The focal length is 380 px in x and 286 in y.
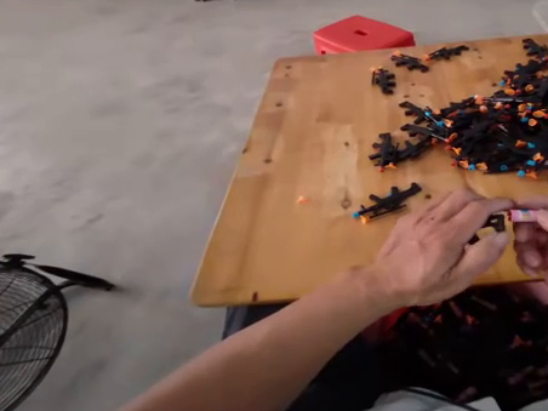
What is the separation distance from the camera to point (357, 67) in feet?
2.508

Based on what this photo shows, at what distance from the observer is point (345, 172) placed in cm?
60.4

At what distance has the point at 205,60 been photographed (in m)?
1.867

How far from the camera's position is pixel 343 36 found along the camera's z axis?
3.736ft

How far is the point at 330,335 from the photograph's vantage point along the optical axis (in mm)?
356

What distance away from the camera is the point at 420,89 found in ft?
2.154

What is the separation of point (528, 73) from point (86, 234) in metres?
1.358

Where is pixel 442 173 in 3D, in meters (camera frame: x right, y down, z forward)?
(0.239, -0.056, 0.532)

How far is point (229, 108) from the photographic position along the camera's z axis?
1.570 m

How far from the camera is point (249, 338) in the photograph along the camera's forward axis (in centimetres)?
36.1

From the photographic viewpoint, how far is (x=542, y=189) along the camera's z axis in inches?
18.01

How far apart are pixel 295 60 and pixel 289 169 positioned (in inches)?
16.28

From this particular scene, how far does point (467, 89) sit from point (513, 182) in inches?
10.93

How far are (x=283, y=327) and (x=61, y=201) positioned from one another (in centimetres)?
139.3

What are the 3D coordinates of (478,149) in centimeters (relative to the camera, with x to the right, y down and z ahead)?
(29.2, -10.2, 51.1)

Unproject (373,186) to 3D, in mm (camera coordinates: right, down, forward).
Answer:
(141, -33, 565)

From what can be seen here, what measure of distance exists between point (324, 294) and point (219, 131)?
4.129ft

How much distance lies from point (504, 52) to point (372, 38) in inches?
21.21
